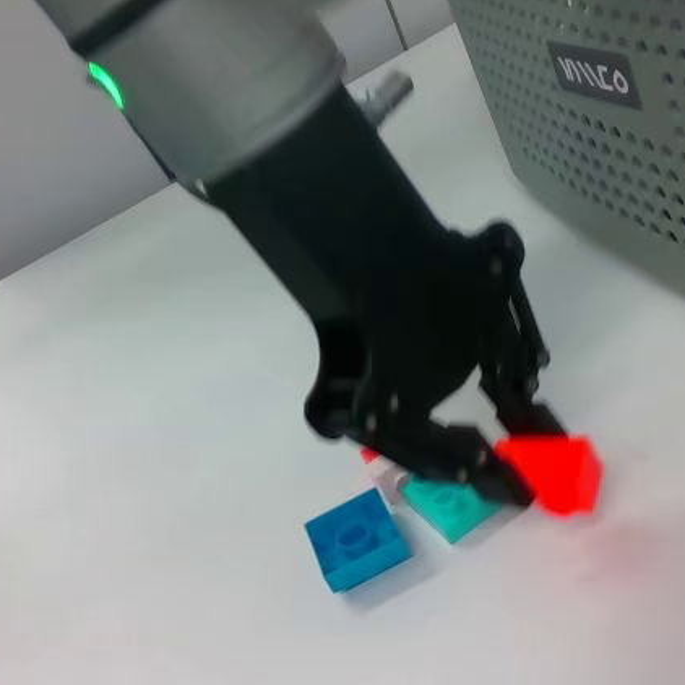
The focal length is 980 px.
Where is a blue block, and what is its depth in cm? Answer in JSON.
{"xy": [357, 541], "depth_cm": 36.1}
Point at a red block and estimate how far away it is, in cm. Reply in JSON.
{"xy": [554, 474], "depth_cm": 31.2}
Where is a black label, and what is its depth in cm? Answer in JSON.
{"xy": [601, 73], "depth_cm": 36.5}
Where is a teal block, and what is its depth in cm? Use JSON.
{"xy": [455, 508], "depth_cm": 35.4}
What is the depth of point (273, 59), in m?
0.238
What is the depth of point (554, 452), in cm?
31.1
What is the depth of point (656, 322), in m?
0.404
